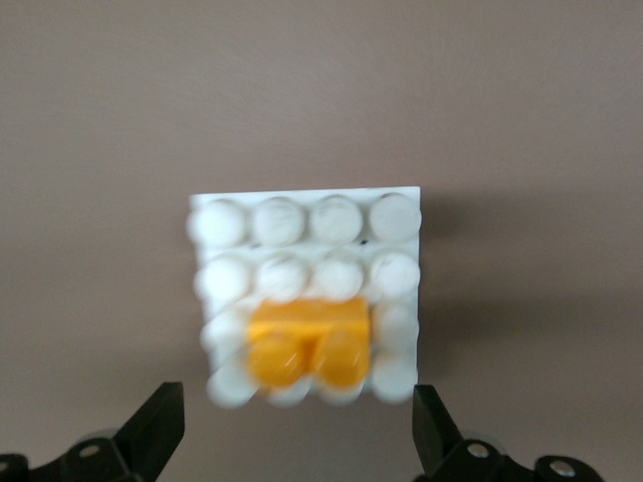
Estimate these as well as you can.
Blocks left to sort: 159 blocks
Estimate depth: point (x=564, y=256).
Approximately 23.4 centimeters.
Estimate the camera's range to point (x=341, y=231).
I'd estimate 21.4 centimeters.
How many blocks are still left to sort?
There are 159 blocks left to sort.
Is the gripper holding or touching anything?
The gripper's fingers are open and don't appear to be holding anything.
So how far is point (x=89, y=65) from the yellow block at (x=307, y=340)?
They're about 19.1 centimeters apart.
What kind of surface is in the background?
A plain brownish-grey surface
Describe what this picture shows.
A blurry view past two black gripper fingers shows a white studded toy block with a smaller orange-yellow block on it, against a plain brownish surface.
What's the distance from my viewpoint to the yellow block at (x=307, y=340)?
Around 20.0 centimeters.
